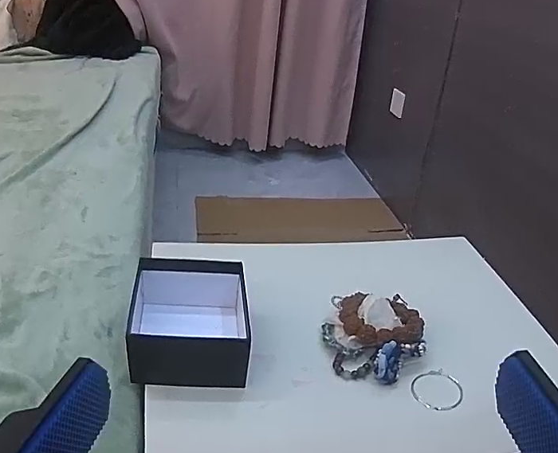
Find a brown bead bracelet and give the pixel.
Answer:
(380, 314)

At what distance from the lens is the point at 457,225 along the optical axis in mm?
1322

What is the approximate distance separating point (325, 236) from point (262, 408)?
116.9cm

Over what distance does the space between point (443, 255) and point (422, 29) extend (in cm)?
106.3

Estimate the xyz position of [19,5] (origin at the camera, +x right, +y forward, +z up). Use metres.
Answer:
(-1.061, 1.634, 0.877)

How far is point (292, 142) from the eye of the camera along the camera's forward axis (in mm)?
2126

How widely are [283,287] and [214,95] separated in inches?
57.56

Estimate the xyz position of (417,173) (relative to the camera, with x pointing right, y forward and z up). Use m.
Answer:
(0.448, 1.541, 0.170)

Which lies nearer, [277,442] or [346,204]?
[277,442]

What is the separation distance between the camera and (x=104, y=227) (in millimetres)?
647

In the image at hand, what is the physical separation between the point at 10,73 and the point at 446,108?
1349 millimetres

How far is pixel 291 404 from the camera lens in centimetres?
42.2

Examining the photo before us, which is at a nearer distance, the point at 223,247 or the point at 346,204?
the point at 223,247

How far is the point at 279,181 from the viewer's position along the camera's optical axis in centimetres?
189.0

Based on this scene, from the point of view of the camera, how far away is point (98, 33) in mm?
1517

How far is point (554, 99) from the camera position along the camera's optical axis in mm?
922

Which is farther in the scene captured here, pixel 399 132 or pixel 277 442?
pixel 399 132

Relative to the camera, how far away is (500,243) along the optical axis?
3.734 feet
